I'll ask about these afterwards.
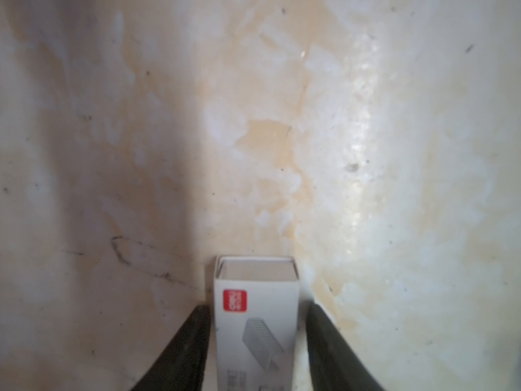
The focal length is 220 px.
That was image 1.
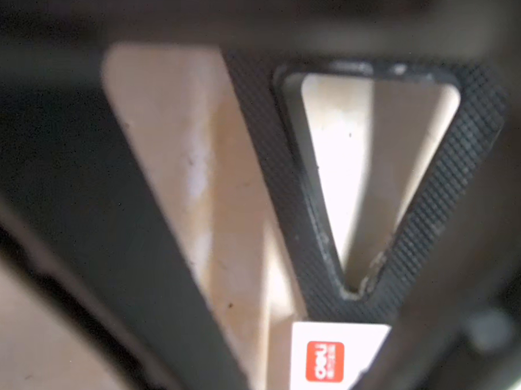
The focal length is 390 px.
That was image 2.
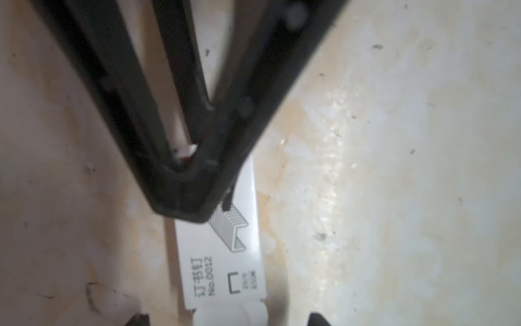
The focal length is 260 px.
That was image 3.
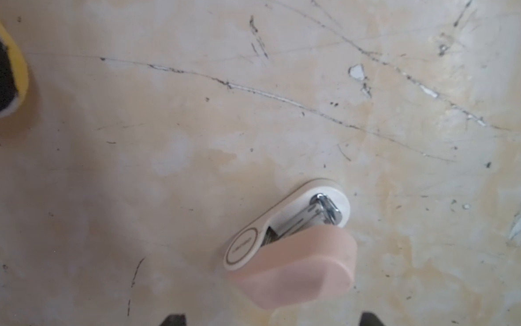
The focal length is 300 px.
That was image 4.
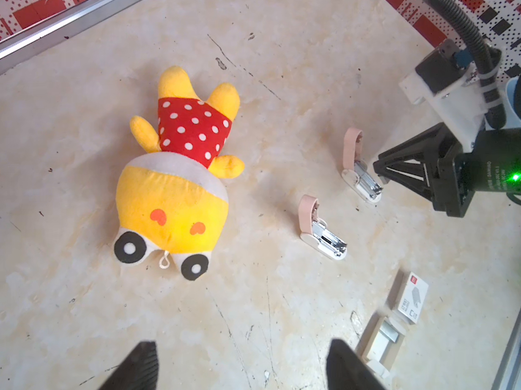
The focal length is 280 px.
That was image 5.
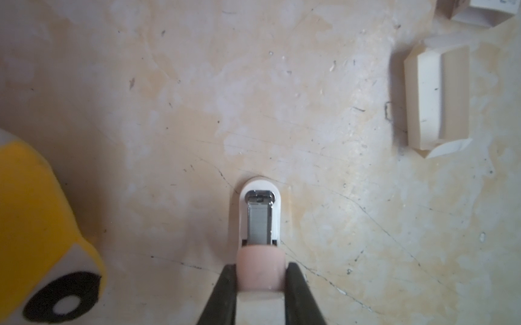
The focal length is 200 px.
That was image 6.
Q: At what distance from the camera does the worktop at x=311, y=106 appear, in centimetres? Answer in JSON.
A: {"result_cm": 13.4}
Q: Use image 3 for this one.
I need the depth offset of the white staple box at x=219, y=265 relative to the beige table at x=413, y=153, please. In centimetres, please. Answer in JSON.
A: {"result_cm": -2.8}
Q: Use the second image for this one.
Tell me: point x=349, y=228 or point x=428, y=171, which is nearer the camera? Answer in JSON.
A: {"result": "point x=428, y=171"}
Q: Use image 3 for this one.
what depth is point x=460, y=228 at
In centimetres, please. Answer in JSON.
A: {"result_cm": 12.2}
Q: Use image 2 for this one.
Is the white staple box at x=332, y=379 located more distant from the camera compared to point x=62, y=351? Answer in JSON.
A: {"result": false}
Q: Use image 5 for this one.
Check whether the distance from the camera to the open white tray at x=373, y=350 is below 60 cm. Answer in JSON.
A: {"result": true}
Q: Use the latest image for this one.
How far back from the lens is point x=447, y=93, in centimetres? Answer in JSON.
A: {"result_cm": 13.6}
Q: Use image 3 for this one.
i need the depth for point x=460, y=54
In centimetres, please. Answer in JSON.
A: {"result_cm": 12.3}
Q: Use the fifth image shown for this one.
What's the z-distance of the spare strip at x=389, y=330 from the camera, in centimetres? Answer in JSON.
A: {"result_cm": 37.6}
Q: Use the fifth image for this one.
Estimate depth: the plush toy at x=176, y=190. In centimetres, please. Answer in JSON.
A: {"result_cm": 26.7}
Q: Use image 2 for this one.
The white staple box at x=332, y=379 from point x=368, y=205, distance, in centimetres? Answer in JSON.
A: {"result_cm": 4.1}
